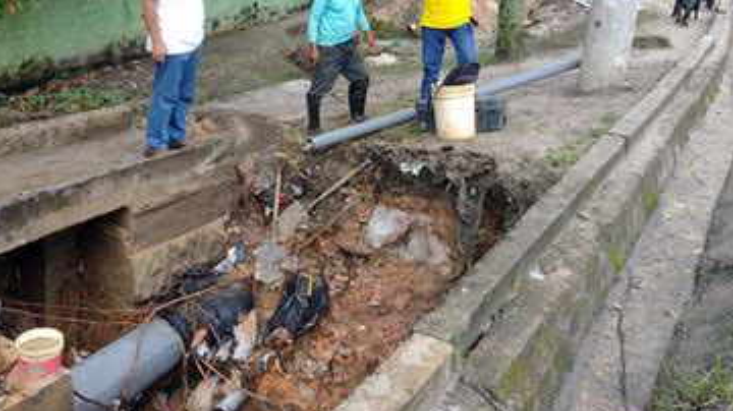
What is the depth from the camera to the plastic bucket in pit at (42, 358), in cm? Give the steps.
Edges: (39, 327), (39, 387)
True size parallel to the image plane ~ 26.4 cm
Size in pixels = 387 - 327 = 60 px
Focal length ~ 760 px
Depth = focal length * true size / size in pixels = 760 * 26.4 / 60 = 334.4 cm
